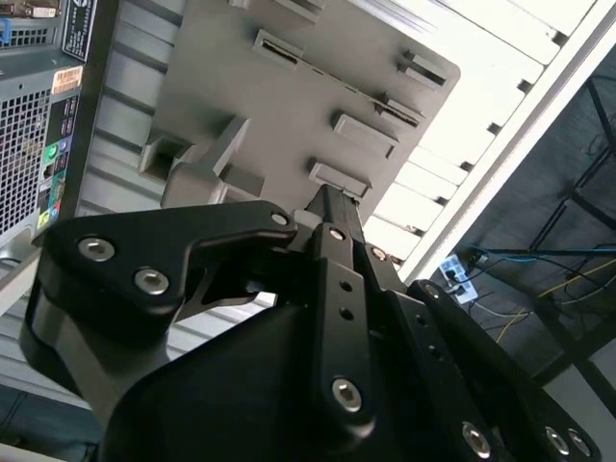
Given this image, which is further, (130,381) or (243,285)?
(243,285)

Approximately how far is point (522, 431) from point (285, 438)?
0.187 feet

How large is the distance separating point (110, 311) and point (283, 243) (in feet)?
0.18

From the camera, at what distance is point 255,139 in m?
0.34

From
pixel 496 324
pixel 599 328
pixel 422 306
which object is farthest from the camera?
pixel 496 324

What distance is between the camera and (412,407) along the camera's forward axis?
7.7 centimetres

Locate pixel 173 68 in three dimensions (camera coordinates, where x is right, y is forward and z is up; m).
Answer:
(-0.109, 0.311, 0.131)

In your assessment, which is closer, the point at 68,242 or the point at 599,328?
the point at 68,242

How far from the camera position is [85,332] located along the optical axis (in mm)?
70

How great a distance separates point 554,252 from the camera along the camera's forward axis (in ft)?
3.81

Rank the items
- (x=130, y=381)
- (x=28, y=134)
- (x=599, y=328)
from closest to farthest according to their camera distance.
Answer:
(x=130, y=381) < (x=28, y=134) < (x=599, y=328)

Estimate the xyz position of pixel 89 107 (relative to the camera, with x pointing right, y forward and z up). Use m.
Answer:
(-0.181, 0.315, 0.101)

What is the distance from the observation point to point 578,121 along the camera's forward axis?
113.5 centimetres

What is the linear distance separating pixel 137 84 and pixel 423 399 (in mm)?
338

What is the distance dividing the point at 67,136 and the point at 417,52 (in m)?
0.30

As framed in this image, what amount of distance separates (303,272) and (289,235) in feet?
0.04

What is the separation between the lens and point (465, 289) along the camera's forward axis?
141.0 cm

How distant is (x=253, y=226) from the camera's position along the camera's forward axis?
0.11 metres

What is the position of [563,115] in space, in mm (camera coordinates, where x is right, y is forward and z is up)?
(768, 1126, 338)

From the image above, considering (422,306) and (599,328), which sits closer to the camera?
(422,306)

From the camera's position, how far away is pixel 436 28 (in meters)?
0.30

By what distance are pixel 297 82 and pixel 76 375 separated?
0.934 ft

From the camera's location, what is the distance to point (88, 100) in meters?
0.31
